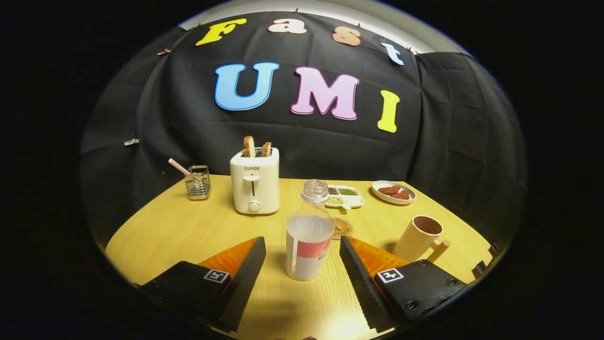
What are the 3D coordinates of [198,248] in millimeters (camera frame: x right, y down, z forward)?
(-208, 161, 214)

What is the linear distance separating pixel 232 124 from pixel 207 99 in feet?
0.665

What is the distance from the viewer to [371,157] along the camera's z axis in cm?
83.7

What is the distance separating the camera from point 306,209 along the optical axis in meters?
0.165

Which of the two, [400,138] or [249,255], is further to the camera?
[400,138]

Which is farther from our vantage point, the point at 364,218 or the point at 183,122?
the point at 183,122

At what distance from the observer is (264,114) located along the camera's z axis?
0.623m

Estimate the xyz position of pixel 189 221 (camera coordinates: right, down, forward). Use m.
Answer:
(-0.284, 0.126, 0.286)

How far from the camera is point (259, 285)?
17.1 centimetres

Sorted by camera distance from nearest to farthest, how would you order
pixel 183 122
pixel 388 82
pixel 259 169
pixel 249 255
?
pixel 249 255 < pixel 259 169 < pixel 183 122 < pixel 388 82

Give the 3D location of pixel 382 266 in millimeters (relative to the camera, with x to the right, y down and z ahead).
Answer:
(55, 73, 81)

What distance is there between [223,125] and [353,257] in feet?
2.355

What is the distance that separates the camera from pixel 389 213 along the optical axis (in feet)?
1.407

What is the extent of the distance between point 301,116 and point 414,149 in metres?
0.853

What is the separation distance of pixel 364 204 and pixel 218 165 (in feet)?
2.126

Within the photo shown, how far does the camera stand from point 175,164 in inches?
12.08

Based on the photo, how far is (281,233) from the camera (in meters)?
0.316

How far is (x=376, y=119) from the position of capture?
76.0 cm

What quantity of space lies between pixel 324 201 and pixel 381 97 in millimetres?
898

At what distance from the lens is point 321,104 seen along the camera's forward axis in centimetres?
66.4

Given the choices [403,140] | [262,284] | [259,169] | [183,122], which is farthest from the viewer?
[403,140]

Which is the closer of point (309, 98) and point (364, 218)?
point (364, 218)

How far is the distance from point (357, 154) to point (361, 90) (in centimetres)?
42.1
